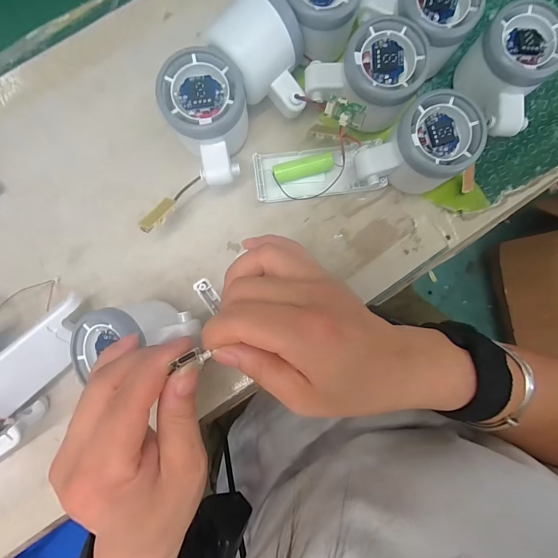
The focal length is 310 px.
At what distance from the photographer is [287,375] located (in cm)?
15.1

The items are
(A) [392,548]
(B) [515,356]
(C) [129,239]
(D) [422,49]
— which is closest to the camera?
(A) [392,548]

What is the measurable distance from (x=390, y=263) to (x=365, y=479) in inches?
6.13

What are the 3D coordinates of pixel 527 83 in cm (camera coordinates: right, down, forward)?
(18.0, -14.2, 22.1)

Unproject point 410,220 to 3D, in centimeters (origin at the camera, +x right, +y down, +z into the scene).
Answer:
(11.1, -5.0, 25.9)

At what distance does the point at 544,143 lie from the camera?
0.263 metres

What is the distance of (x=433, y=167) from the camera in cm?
21.1

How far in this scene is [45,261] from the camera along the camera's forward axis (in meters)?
0.254

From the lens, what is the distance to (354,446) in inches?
8.64

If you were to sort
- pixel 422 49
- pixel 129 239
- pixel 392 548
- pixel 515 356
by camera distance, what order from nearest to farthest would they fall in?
pixel 392 548 → pixel 515 356 → pixel 422 49 → pixel 129 239

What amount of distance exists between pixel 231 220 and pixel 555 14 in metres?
0.276

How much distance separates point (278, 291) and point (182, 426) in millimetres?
81

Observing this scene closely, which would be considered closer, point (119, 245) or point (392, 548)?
point (392, 548)

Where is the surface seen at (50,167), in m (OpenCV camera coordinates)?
(-0.189, -0.092, 0.260)

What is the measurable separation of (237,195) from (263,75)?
0.288ft

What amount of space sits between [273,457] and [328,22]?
1.146 ft

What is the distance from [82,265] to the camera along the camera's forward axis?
0.255 metres

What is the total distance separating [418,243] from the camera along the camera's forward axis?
259 millimetres

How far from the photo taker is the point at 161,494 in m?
0.140

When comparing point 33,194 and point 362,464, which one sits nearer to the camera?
point 362,464

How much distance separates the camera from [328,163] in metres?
0.244

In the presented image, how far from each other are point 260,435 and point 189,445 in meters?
0.168

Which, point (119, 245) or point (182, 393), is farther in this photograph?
point (119, 245)
